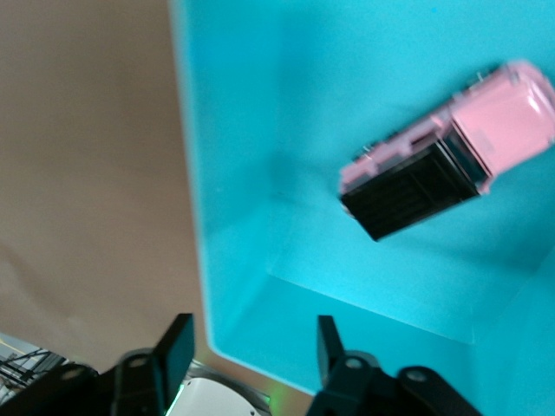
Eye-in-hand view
### delta depth the point at 169,198 vs the turquoise bin at 233,261? (in cm) Reply in plain English.
The point at 169,198 is more remote from the camera than the turquoise bin at 233,261 by 8.8 cm.

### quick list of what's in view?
A pink and black toy vehicle in a turquoise bin, black gripper fingers, a brownish surface, and a white rounded object at the bottom edge.

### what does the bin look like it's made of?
Smooth plastic

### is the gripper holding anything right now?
No, it's empty

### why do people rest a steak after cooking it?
Resting helps the meat hold on to its juices when you cut it.

### Can you measure the turquoise bin at 233,261 to the pink jeep toy at 450,165? (in cm) Reply in plain English.
Measured in 3D, the distance from the turquoise bin at 233,261 to the pink jeep toy at 450,165 is 17.5 cm.

